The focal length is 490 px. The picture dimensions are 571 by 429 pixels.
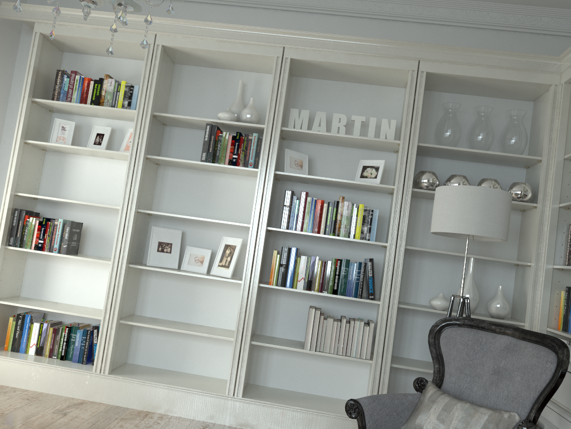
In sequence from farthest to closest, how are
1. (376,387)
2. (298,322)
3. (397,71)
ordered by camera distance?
1. (298,322)
2. (397,71)
3. (376,387)

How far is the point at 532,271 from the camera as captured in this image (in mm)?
3332

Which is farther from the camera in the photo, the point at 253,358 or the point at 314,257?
the point at 253,358

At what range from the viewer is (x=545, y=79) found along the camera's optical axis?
342cm

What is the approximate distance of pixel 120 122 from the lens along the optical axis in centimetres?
407

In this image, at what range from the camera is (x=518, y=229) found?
3.71 metres

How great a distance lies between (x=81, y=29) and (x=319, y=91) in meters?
1.88

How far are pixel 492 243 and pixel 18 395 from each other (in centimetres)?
356

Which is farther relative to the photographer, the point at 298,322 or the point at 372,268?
the point at 298,322

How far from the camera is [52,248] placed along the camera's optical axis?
373cm

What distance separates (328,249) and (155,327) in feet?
4.59

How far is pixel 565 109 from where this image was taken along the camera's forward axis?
3.34 m

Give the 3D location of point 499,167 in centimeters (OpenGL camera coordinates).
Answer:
(163, 36, -376)

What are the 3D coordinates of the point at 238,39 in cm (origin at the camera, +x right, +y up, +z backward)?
(-34, 128, -362)

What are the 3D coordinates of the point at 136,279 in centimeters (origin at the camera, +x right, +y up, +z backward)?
(-116, -51, -387)

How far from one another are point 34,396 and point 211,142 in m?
2.16

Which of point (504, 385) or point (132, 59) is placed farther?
point (132, 59)

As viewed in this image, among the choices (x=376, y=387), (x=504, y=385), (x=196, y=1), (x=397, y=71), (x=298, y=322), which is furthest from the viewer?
(x=196, y=1)

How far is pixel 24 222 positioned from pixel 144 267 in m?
1.03

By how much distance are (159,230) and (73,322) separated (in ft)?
3.43

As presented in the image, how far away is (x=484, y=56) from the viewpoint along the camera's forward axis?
3.45 m

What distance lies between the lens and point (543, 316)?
3236mm

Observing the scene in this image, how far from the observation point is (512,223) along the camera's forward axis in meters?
3.72
